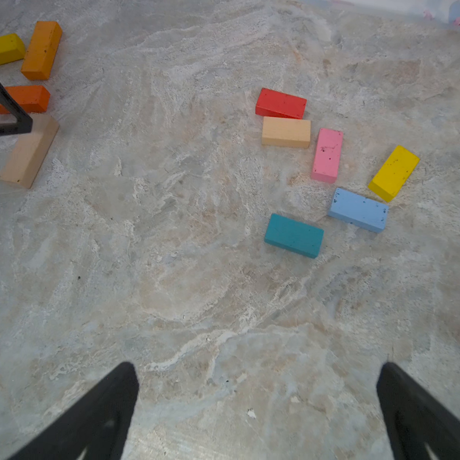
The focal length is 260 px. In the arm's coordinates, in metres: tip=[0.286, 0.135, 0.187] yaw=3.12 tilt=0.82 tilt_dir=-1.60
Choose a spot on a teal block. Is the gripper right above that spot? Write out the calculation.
Teal block: at (292, 235)
Where the gripper would land: (259, 348)
Offset right in the image ~ 0.035 m
Offset up in the image ~ 0.107 m
Image right, in the arm's axes = (cos(yaw), sin(yaw)) = (cos(3.12), sin(3.12)) = (-1.000, 0.022)
Image up, in the arm's axes = (-sin(yaw), cos(yaw)) = (-0.022, -1.000)
Move = offset right * image right + offset up * image up = 0.035 * (-1.000, 0.022) + 0.107 * (-0.022, -1.000) = (-0.037, -0.106) m
Goal = tip + move = (0.286, 0.135) + (-0.037, -0.106) = (0.249, 0.029) m
Distance to move = sqrt((-0.037)**2 + (-0.106)**2) = 0.112 m
Lined up (within 0.02 m)? 0.112 >= 0.02, so no
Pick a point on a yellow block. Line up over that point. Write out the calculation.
Yellow block: at (402, 161)
Where the gripper would land: (259, 348)
Offset right in the image ~ 0.169 m
Offset up in the image ~ 0.193 m
Image right, in the arm's axes = (cos(yaw), sin(yaw)) = (cos(3.12), sin(3.12)) = (-1.000, 0.022)
Image up, in the arm's axes = (-sin(yaw), cos(yaw)) = (-0.022, -1.000)
Move = offset right * image right + offset up * image up = 0.169 * (-1.000, 0.022) + 0.193 * (-0.022, -1.000) = (-0.173, -0.189) m
Goal = tip + move = (0.286, 0.135) + (-0.173, -0.189) = (0.113, -0.054) m
Distance to move = sqrt((-0.173)**2 + (-0.189)**2) = 0.256 m
Lined up before moving (within 0.02 m)? 0.256 >= 0.02, so no
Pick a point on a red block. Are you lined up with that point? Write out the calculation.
Red block: at (277, 104)
Where the gripper would land: (259, 348)
Offset right in the image ~ 0.020 m
Offset up in the image ~ 0.269 m
Image right, in the arm's axes = (cos(yaw), sin(yaw)) = (cos(3.12), sin(3.12)) = (-1.000, 0.022)
Image up, in the arm's axes = (-sin(yaw), cos(yaw)) = (-0.022, -1.000)
Move = offset right * image right + offset up * image up = 0.020 * (-1.000, 0.022) + 0.269 * (-0.022, -1.000) = (-0.026, -0.269) m
Goal = tip + move = (0.286, 0.135) + (-0.026, -0.269) = (0.260, -0.134) m
Distance to move = sqrt((-0.026)**2 + (-0.269)**2) = 0.270 m
Lined up (within 0.02 m)? 0.270 >= 0.02, so no
